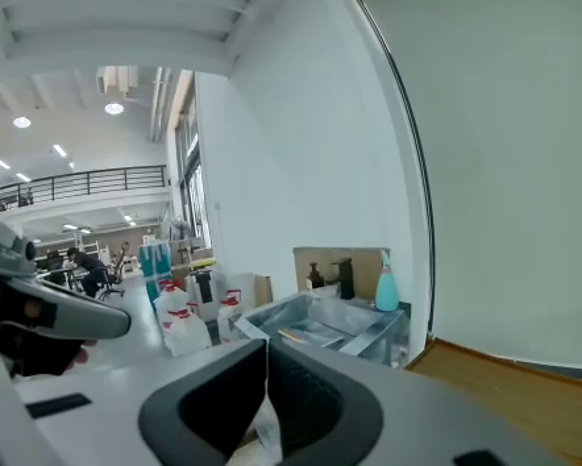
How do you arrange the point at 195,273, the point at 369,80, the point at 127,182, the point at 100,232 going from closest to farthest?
the point at 369,80 → the point at 195,273 → the point at 100,232 → the point at 127,182

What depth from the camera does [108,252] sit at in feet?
14.231

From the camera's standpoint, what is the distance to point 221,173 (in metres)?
2.079

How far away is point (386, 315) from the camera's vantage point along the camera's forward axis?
61.1 centimetres

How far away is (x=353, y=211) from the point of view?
2.871ft

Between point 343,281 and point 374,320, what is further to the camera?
point 343,281

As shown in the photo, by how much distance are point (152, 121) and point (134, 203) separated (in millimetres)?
2751

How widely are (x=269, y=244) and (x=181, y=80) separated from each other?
5.011 m

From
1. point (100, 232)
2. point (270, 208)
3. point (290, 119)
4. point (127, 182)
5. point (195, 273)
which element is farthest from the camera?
point (127, 182)

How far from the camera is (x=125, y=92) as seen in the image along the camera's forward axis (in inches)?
153.98

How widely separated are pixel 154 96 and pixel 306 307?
6.453 m

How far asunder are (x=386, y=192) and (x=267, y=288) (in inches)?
44.86

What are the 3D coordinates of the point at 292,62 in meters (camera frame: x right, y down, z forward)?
(0.030, -1.031, 1.010)

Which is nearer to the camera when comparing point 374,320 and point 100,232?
point 374,320

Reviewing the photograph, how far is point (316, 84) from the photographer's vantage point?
913mm

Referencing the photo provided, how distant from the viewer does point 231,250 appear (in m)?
2.134

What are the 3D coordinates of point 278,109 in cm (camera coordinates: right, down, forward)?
(-7.0, -79.7, 118.4)

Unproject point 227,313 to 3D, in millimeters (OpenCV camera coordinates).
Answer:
(-422, 540, 1220)

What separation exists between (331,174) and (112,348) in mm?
2628

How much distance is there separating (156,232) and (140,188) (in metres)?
1.636

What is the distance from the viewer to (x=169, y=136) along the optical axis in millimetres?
5604

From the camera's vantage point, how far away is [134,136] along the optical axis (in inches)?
202.90

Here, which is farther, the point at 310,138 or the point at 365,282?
the point at 310,138
